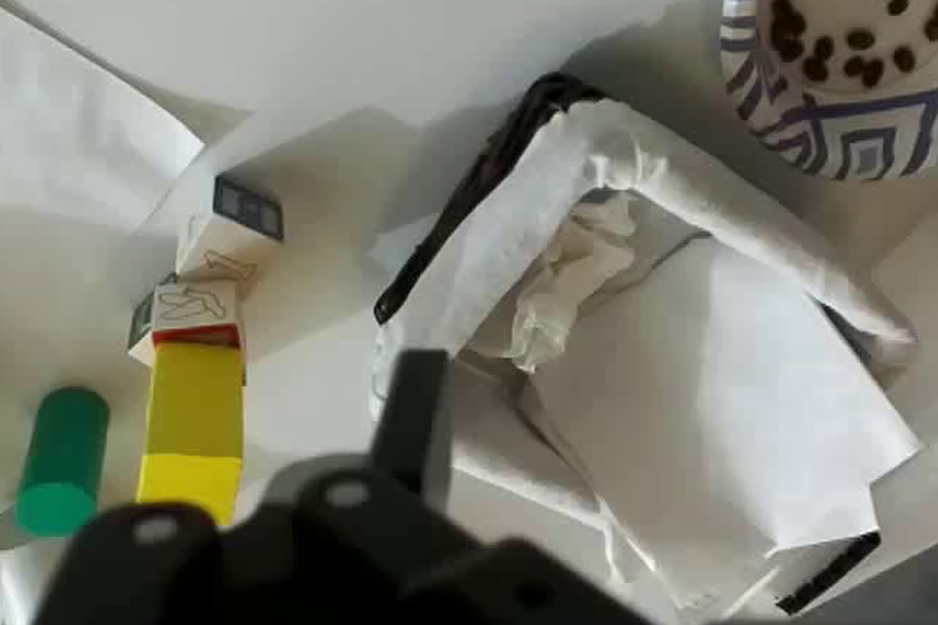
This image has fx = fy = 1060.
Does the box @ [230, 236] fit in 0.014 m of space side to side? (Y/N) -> N
